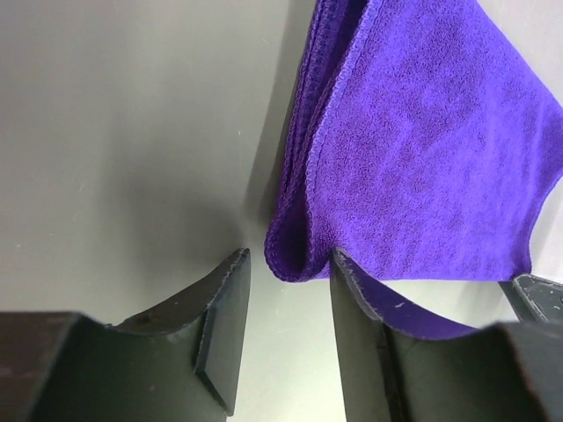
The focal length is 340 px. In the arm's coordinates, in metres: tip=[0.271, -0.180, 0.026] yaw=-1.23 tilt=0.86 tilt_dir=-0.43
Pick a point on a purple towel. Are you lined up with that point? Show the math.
Purple towel: at (425, 145)
Spot straight below the gripper: (288, 255)
Error right in the image ~ 0.089 m
Error up in the image ~ 0.042 m
Image right, in the arm's axes = (cos(yaw), sin(yaw)) = (cos(-1.23), sin(-1.23)) = (0.334, -0.942)
Image up, in the arm's axes = (-sin(yaw), cos(yaw)) = (0.942, 0.334)
Move = error right * image right + error up * image up = 0.089 * (0.334, -0.942) + 0.042 * (0.942, 0.334) = (0.069, -0.070) m
Goal = tip + move = (0.271, -0.180) + (0.069, -0.070) = (0.340, -0.250) m
Length of the move = sqrt(0.069**2 + (-0.070)**2) = 0.098 m
Lined up (within 0.02 m)? 0.098 >= 0.02, so no
